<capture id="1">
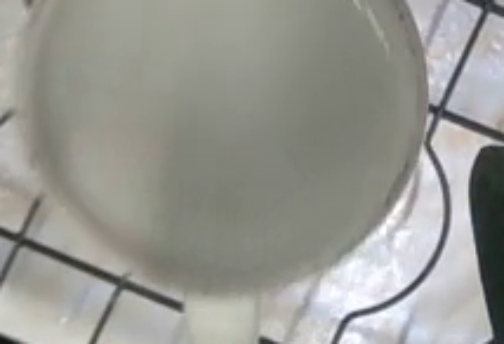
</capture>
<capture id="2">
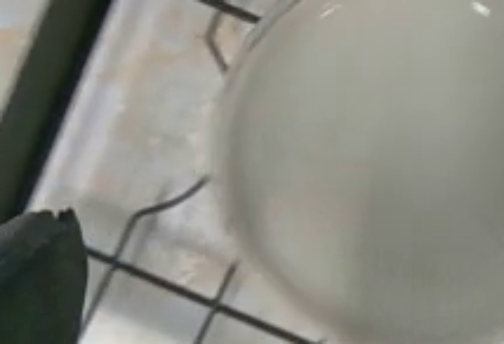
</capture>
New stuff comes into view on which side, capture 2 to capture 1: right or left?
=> right
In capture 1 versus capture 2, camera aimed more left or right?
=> right
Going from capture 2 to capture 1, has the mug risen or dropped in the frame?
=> risen
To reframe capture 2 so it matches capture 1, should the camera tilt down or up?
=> down
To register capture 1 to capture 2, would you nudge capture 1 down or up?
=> down
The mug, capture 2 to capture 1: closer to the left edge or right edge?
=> left edge
